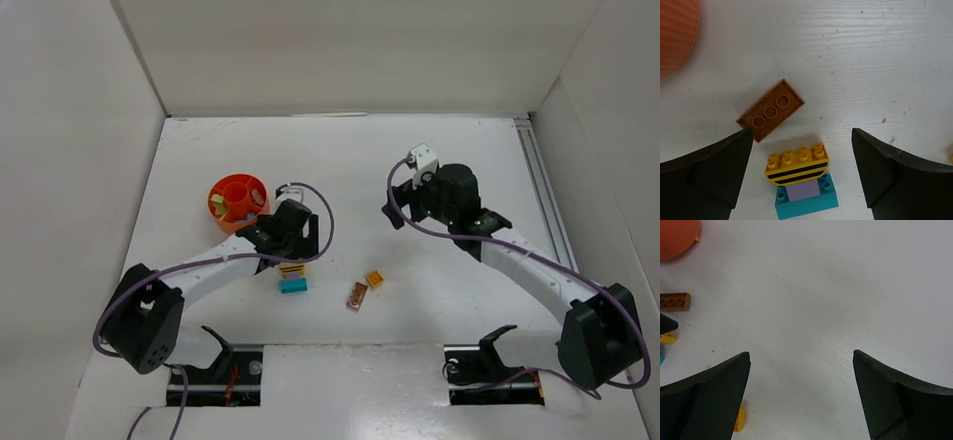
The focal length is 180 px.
Which way, and how far, should the hand shift sideways to be centered on the yellow striped brick located at (797, 165)?
Answer: left 0.4 cm
In this image, is the teal brick located at (806, 204) less than 19 cm from the tips of the fingers? (yes/no)
Answer: yes
Along the gripper's forward direction, how far do the fingertips have left to the brown brick located at (771, 109)?
Answer: 3.3 cm
side-to-side offset of the brown brick located at (771, 109) from fingertips
Answer: left 3.1 cm
